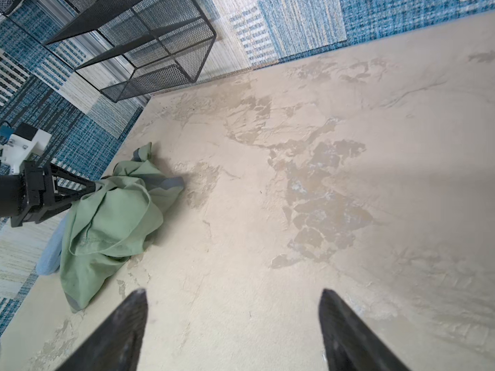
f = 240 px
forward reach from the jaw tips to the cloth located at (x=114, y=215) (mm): 240
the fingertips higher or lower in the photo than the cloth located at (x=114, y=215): lower
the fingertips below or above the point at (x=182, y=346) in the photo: above
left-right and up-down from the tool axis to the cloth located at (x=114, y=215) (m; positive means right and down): [-0.18, 0.14]
